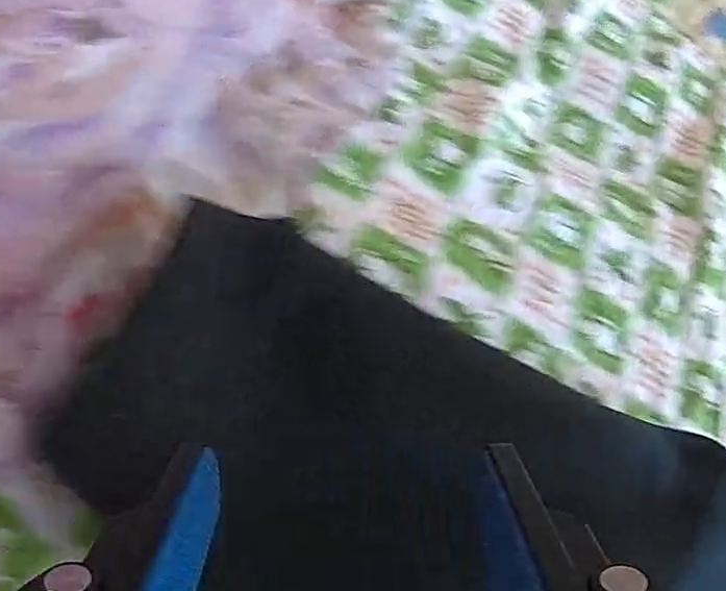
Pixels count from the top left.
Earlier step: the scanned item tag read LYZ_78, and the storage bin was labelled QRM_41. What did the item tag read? The item tag read LYZ_78.
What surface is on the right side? Green-and-white patterned fabric
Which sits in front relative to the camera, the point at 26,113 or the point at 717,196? the point at 26,113
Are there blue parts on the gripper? Yes, there are
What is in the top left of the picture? It is a blurry pinkish-purple fabric or soft material.
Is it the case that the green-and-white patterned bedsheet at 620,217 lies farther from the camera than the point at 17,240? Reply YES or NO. YES
